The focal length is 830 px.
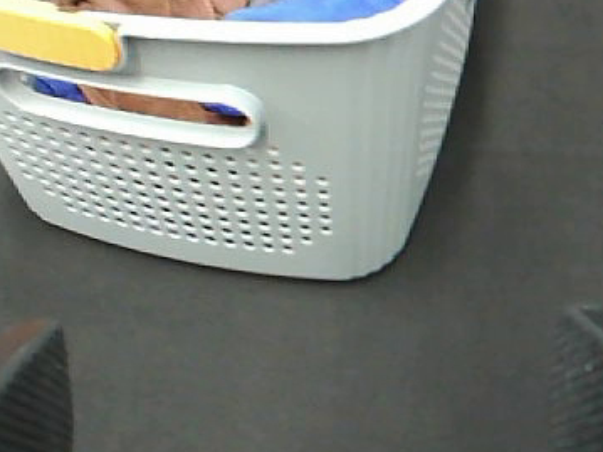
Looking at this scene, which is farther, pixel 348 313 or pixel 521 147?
pixel 521 147

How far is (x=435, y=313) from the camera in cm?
43.7

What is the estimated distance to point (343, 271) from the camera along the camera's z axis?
17.20 inches

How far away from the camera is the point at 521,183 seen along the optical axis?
0.48 m

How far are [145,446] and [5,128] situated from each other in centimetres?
16.6

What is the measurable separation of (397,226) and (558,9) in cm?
24.8

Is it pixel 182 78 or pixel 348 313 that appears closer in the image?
pixel 182 78

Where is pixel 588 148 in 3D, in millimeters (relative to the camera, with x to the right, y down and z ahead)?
(172, -46, 496)

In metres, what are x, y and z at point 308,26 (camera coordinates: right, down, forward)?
(0.002, -0.072, 0.293)

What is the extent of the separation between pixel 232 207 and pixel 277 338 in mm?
79

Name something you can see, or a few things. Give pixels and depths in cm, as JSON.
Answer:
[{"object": "basket", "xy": [274, 160], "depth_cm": 35.9}]

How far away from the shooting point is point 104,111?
1.168ft

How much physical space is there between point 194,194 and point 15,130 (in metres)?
0.09

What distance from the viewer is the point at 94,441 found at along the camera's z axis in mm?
411

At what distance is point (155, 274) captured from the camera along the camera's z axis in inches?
18.21

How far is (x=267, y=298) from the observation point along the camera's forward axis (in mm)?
449

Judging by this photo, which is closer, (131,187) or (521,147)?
(131,187)

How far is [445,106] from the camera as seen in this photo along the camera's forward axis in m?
0.47
